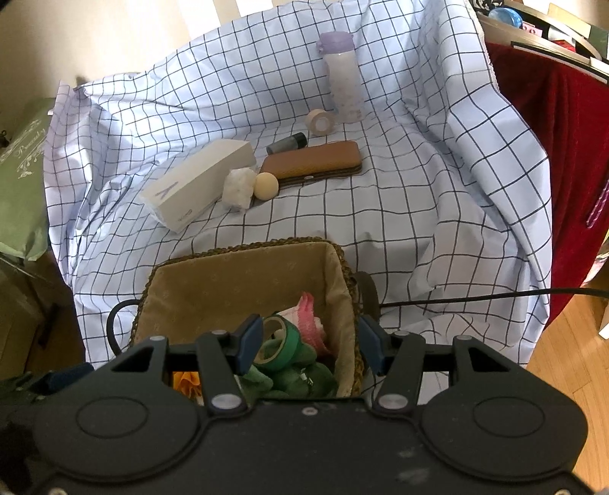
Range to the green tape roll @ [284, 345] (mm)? Roughly 206 mm.
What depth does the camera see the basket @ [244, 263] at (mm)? 305 mm or so.
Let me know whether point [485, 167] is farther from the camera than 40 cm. no
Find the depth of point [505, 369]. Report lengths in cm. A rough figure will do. Maybe 6 cm.
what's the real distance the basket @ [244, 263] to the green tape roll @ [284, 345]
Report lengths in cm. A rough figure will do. They're about 13 cm apart.
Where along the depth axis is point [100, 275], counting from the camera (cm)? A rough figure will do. The camera is 36 cm from point [100, 275].
